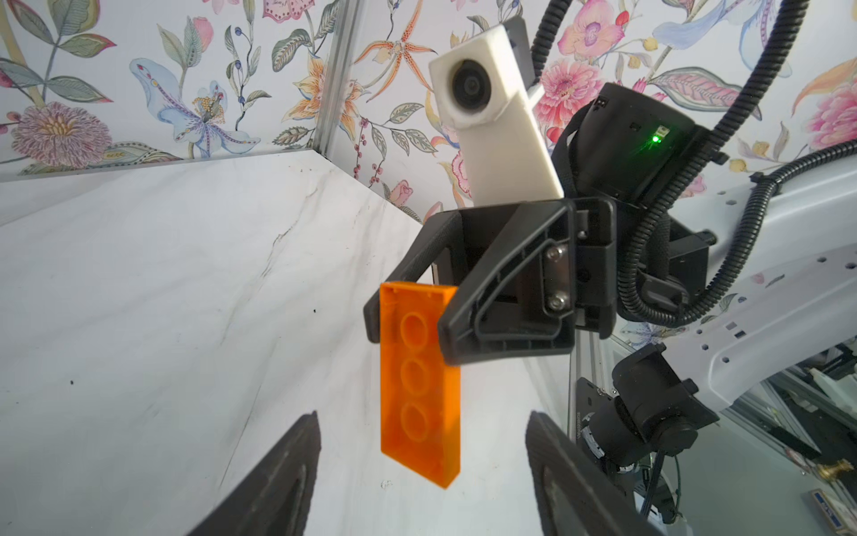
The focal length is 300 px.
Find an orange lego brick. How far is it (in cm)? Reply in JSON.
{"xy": [421, 386], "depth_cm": 10.0}
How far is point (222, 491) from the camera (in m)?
0.227
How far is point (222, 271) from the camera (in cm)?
37.3
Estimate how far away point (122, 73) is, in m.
0.412
